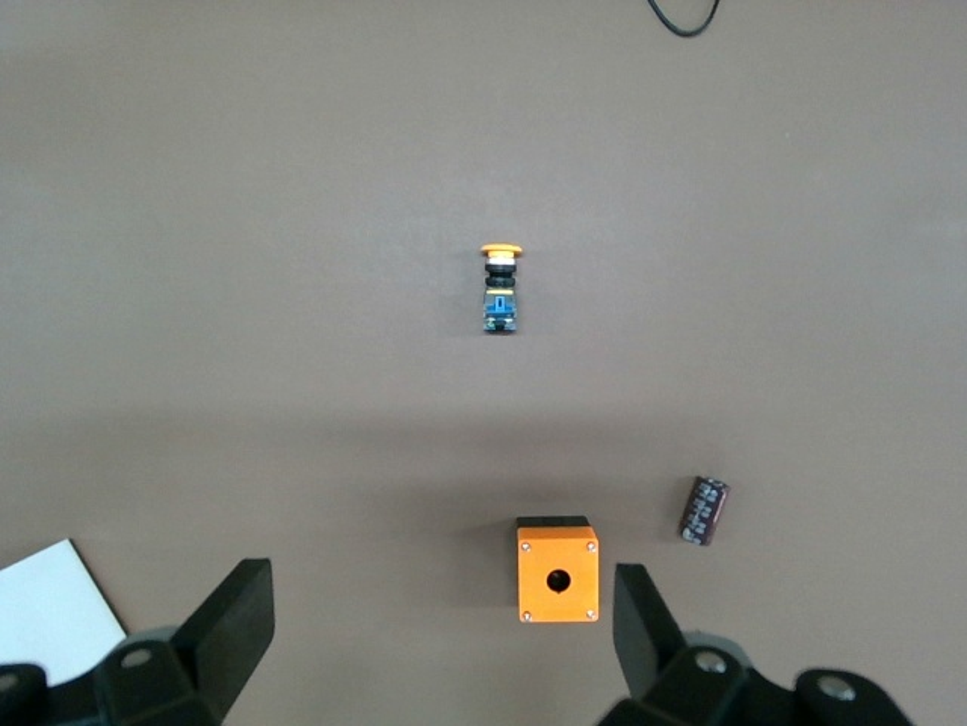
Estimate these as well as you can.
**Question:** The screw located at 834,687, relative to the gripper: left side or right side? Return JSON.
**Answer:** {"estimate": "right"}

